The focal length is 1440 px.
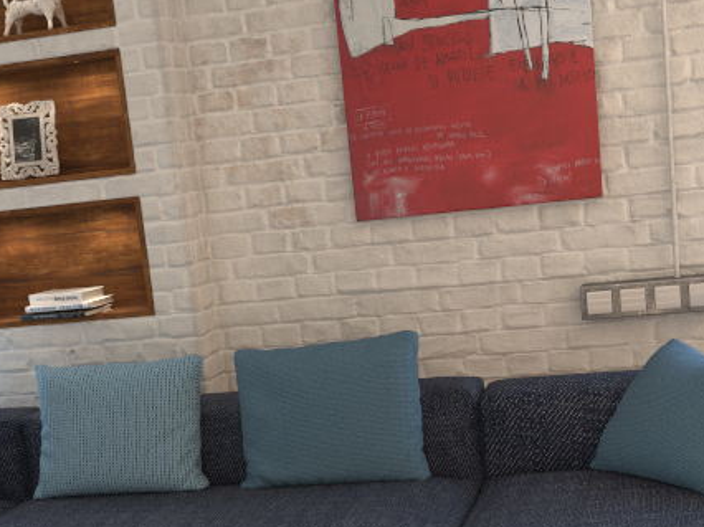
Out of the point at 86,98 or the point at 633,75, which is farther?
the point at 86,98

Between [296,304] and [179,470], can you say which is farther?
[296,304]

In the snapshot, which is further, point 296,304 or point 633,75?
point 296,304

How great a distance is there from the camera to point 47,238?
4796mm

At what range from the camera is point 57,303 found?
4625 millimetres

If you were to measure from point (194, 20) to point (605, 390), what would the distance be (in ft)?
5.67

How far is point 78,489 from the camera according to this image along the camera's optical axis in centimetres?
415

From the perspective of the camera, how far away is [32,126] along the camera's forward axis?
15.4 feet

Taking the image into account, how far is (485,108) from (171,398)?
126 centimetres

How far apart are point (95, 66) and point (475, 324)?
146cm

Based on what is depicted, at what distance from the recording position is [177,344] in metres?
4.55

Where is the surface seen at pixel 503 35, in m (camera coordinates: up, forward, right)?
(0.65, 4.36, 0.44)

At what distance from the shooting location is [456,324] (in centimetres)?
451

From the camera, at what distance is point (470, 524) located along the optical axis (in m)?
3.58

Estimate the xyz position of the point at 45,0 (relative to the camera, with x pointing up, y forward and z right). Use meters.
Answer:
(0.79, 4.57, -0.95)

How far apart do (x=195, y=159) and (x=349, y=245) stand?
56 centimetres

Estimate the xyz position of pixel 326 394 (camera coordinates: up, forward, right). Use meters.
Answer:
(-0.36, 4.00, -0.07)

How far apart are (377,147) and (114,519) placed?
4.63 ft

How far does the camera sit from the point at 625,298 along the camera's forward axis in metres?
4.30

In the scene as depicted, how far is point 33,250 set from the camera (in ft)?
15.8

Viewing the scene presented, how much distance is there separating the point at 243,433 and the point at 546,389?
0.86 meters
